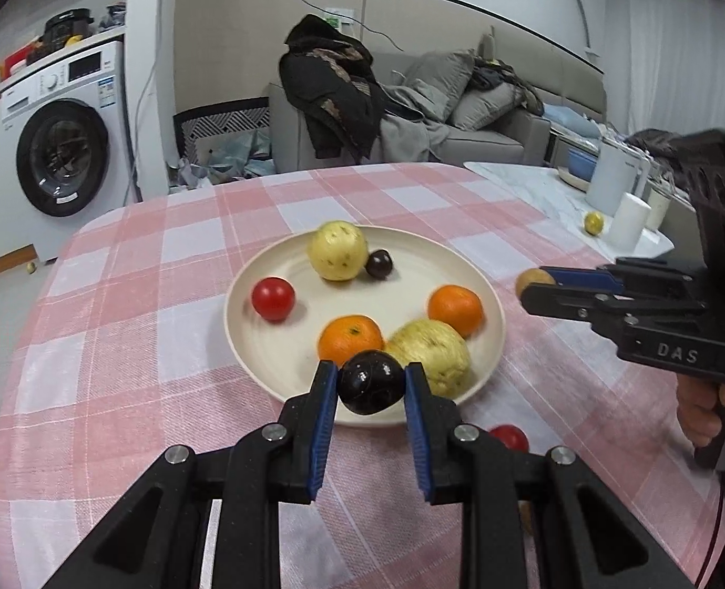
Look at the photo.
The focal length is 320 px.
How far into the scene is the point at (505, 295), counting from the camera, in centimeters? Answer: 27.6
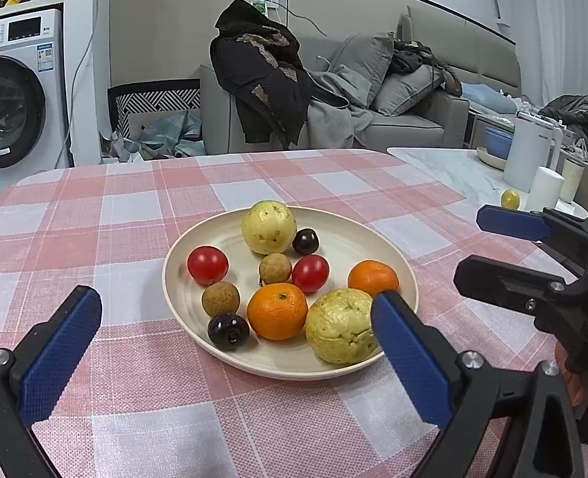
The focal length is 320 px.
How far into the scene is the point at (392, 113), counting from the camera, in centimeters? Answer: 153.9
